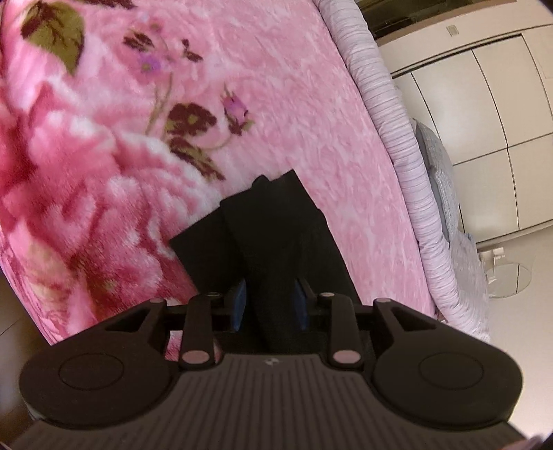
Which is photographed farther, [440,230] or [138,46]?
[440,230]

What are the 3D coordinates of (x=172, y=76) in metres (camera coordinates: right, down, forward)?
(-0.077, -0.112, 0.166)

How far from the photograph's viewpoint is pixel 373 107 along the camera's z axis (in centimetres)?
69.3

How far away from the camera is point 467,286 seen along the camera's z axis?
0.908m

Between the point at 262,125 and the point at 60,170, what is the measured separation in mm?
198

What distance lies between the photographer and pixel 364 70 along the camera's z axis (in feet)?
2.140

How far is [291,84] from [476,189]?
2198 mm

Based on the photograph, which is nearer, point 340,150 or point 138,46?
point 138,46

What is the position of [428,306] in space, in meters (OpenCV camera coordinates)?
(0.610, 0.326, 0.842)

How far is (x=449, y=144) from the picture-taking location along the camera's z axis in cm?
170.1

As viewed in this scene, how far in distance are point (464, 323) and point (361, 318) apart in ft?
3.715

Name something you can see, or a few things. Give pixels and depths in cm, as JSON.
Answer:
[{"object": "black garment", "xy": [276, 225], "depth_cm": 21.2}, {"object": "pink flowered blanket", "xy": [276, 86], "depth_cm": 30.6}]

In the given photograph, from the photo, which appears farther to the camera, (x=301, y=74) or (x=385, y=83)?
(x=385, y=83)

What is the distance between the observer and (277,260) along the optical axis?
19.9 centimetres

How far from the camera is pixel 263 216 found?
20.7 cm

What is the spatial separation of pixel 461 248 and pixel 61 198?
1.564m

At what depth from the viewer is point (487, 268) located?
1.574 m

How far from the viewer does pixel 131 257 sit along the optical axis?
0.122 meters
